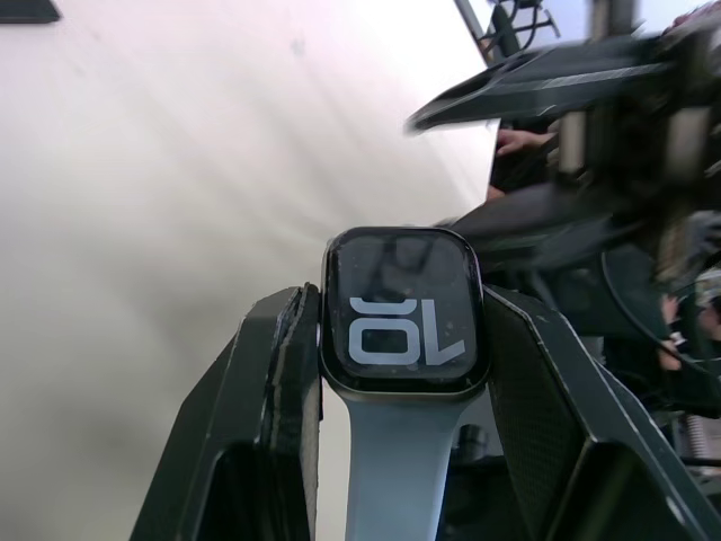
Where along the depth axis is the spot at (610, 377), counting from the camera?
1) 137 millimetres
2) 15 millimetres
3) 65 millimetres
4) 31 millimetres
3
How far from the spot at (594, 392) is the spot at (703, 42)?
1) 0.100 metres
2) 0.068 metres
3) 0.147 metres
1
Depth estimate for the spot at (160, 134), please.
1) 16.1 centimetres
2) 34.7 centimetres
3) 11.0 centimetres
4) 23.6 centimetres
1
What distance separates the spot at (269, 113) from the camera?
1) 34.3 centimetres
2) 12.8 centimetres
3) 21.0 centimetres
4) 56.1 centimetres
3
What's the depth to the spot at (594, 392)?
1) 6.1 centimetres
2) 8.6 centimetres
1
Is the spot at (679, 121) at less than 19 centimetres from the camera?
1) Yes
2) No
1
